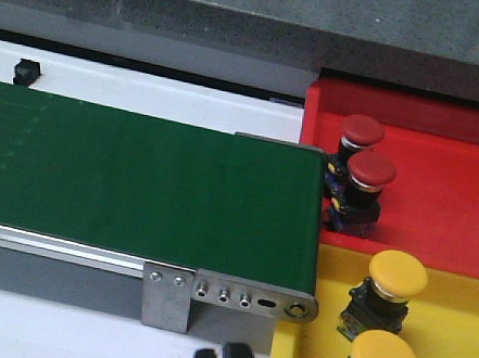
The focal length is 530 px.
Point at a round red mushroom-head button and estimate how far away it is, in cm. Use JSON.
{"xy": [370, 168], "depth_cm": 41.6}
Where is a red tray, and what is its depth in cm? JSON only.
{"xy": [477, 201], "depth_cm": 52.6}
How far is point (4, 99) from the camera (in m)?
0.428
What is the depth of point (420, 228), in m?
0.488
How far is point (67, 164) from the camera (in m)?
0.386
